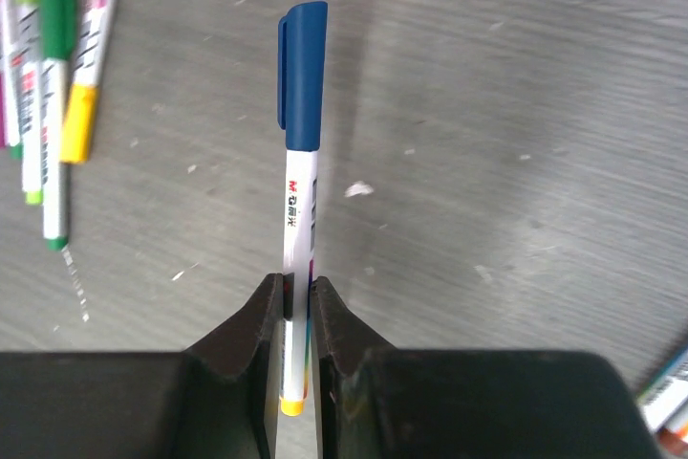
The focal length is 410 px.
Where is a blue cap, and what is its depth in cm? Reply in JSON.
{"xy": [301, 28], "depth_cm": 11.5}
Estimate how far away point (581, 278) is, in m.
0.165
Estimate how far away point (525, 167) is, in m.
0.162
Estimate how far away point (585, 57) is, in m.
0.149
